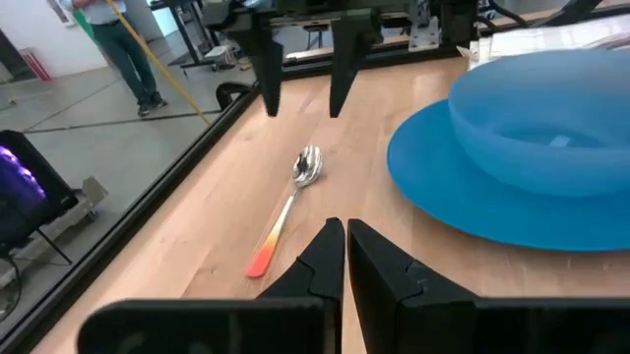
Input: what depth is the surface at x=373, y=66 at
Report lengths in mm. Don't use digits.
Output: Five hundred eighty-two millimetres
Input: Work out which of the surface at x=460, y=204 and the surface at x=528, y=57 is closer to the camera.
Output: The surface at x=460, y=204
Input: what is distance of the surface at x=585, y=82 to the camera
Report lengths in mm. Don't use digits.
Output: Two hundred ninety-two millimetres
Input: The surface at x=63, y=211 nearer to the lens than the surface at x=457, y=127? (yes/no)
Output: No
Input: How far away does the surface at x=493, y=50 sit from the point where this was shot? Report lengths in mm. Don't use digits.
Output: Four hundred eleven millimetres
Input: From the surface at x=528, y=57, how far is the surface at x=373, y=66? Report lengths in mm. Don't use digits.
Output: Three hundred five millimetres
